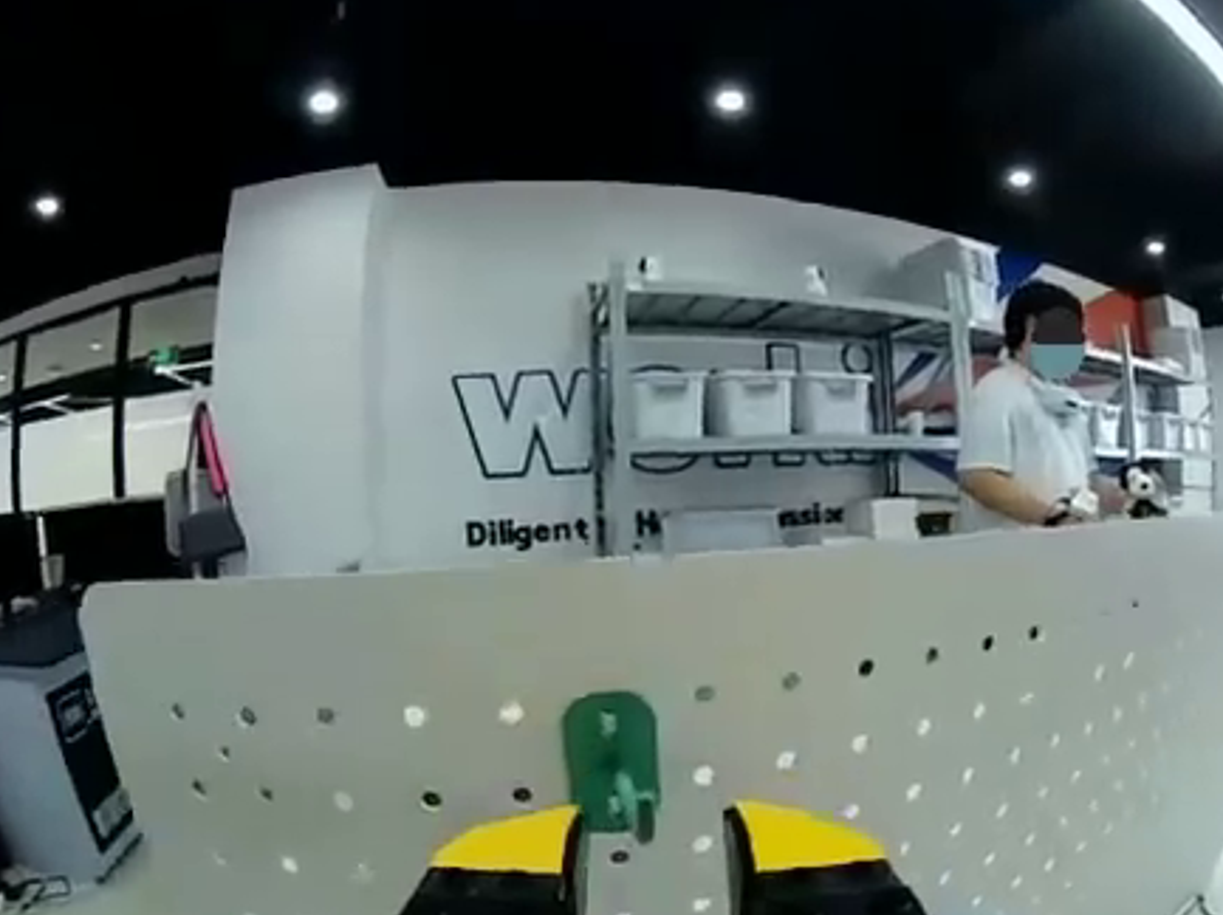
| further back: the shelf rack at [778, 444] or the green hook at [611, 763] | shelf rack |
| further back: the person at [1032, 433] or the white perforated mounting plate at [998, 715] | person |
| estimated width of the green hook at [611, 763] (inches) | 1 |
